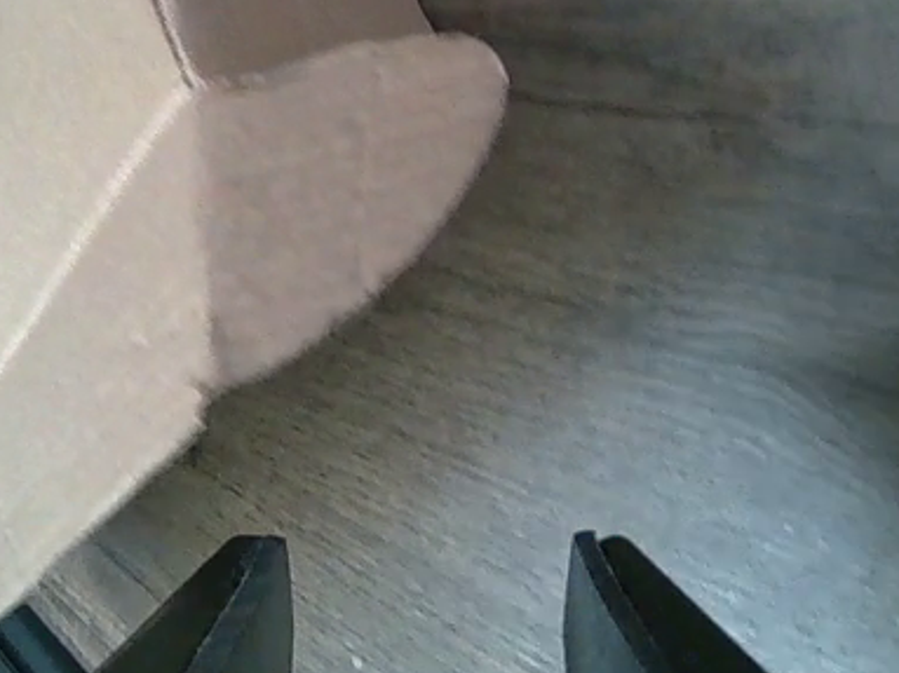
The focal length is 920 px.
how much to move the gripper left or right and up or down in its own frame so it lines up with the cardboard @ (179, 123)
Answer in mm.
32mm left; 37mm up.
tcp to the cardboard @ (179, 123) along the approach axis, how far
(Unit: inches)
About 1.6in.
